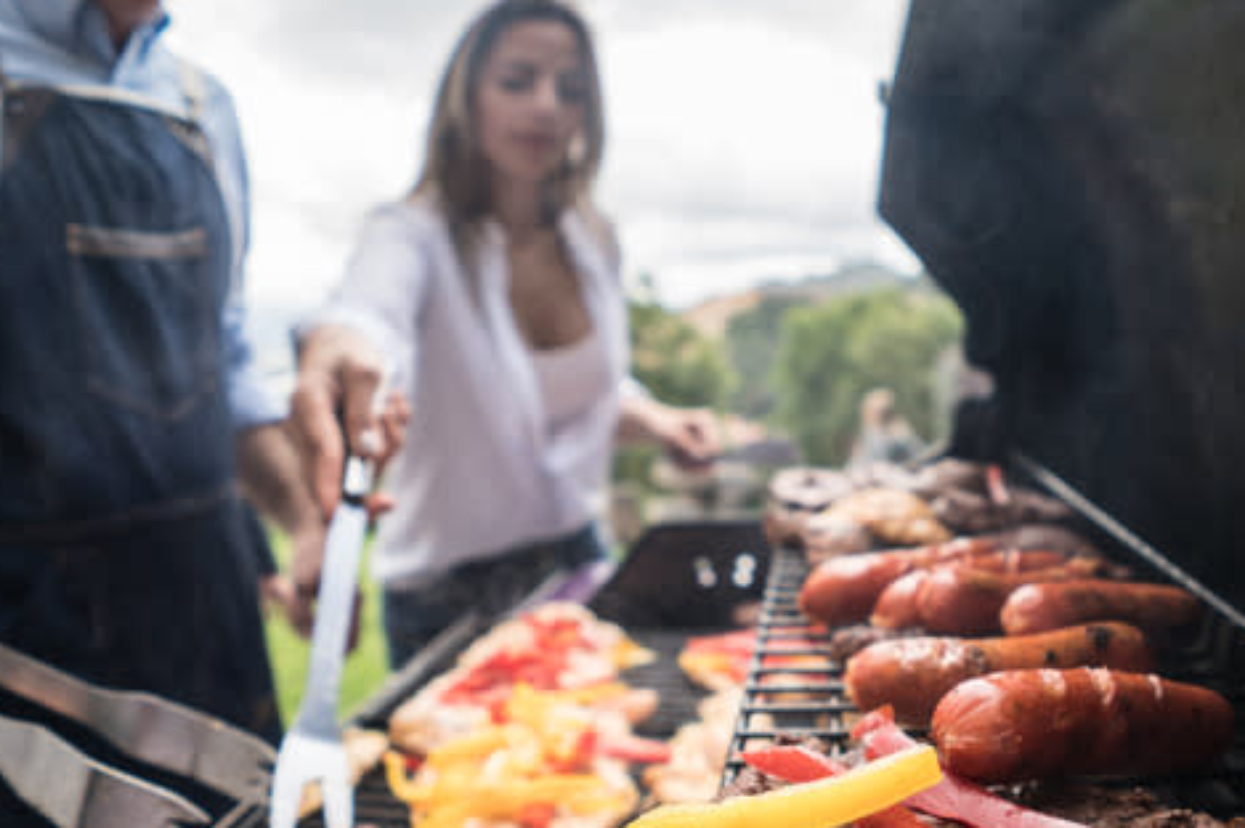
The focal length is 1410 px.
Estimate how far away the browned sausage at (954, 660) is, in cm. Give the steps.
Edge pixels: (843, 687), (1153, 662)
True size ≈ 13.7 cm
Size in pixels = √((1153 − 843)² + (687 − 662)²) = 311 px
Distance from the camera = focal length × true size / size in pixels = 1410 × 13.7 / 311 = 62.1 cm
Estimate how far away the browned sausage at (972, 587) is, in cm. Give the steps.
Edge pixels: (871, 614), (1098, 574)
True size ≈ 11.5 cm
Size in pixels = √((1098 − 871)² + (614 − 574)²) = 230 px
Distance from the camera = focal length × true size / size in pixels = 1410 × 11.5 / 230 = 70.5 cm
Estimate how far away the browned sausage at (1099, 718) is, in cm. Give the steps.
Edge pixels: (928, 729), (1234, 719)
True size ≈ 12.3 cm
Size in pixels = √((1234 − 928)² + (729 − 719)²) = 306 px
Distance from the camera = focal length × true size / size in pixels = 1410 × 12.3 / 306 = 56.7 cm
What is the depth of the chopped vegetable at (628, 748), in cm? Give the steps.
Edge pixels: (596, 747), (670, 752)
True size ≈ 4.5 cm
Size in pixels = √((670 − 596)² + (752 − 747)²) = 74 px
Distance from the camera = focal length × true size / size in pixels = 1410 × 4.5 / 74 = 85.7 cm
